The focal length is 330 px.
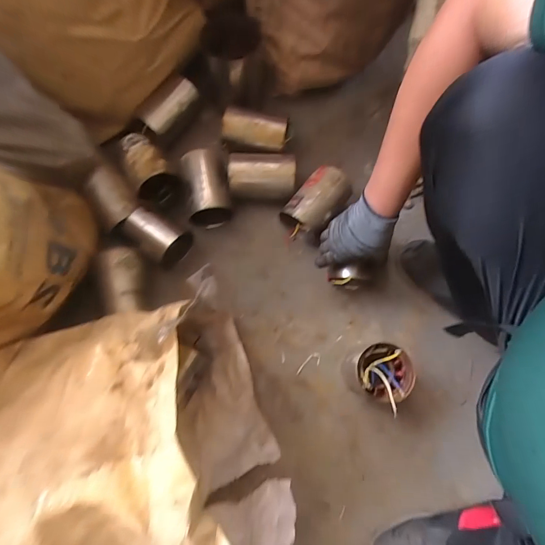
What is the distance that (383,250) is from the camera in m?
0.551

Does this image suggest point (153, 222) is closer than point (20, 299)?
No

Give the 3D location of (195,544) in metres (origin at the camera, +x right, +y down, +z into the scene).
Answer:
(-0.070, 0.248, 0.304)

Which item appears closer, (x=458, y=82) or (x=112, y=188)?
(x=458, y=82)

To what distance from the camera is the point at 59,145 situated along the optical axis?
1.971 ft

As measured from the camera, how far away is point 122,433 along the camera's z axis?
354 millimetres

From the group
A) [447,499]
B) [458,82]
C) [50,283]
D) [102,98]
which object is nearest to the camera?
[458,82]

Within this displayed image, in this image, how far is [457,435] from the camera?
61.3 cm

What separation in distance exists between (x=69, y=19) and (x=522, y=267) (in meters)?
0.725

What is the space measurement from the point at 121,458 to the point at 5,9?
656 millimetres

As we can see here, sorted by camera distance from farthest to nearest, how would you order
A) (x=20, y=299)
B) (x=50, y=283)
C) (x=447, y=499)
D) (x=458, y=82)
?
1. (x=447, y=499)
2. (x=50, y=283)
3. (x=20, y=299)
4. (x=458, y=82)

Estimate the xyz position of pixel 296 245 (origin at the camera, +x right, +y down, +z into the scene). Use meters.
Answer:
(0.052, -0.057, 0.709)

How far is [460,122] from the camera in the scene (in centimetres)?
30.4

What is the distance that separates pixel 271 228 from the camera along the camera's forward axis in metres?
0.727

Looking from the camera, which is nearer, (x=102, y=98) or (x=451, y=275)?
(x=451, y=275)

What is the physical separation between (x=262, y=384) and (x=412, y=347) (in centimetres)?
30.4

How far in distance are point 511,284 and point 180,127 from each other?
71.4 cm

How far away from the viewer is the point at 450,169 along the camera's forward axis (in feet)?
1.050

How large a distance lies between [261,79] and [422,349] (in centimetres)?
68.2

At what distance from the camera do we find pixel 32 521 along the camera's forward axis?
31.2cm

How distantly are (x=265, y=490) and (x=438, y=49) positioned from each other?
0.646m

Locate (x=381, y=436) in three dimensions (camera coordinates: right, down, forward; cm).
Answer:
(20.5, 30.8, 62.4)

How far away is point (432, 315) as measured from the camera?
66.6 cm
